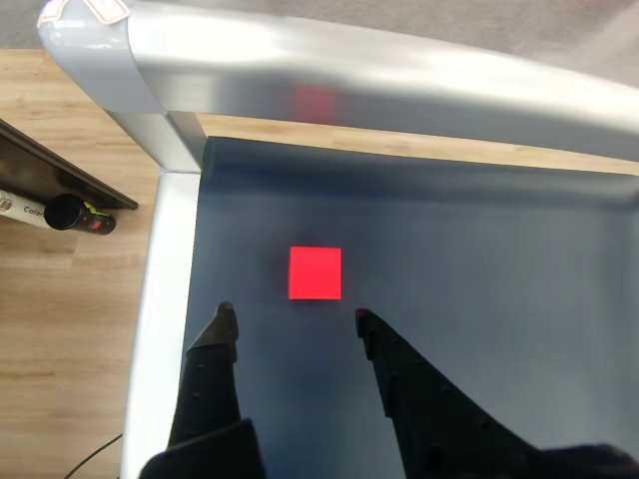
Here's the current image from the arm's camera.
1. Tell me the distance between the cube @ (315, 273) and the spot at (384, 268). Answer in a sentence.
As the crow flies, the cube @ (315, 273) to the spot at (384, 268) is 6.6 cm.
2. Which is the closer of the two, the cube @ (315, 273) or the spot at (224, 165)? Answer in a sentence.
Of the cube @ (315, 273) and the spot at (224, 165), the shallower in depth is the cube @ (315, 273).
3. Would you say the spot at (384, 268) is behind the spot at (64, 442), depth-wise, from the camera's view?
nope
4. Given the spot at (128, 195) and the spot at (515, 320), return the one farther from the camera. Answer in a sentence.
Looking at the spot at (128, 195) and the spot at (515, 320), the one further back is the spot at (128, 195).
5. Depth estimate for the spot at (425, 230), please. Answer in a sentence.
From where the picture was taken, the spot at (425, 230) is about 19.3 cm away.
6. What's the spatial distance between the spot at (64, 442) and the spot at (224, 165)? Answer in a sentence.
Measured in 3D, the distance from the spot at (64, 442) to the spot at (224, 165) is 111.8 cm.
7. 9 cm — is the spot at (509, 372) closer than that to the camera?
nope
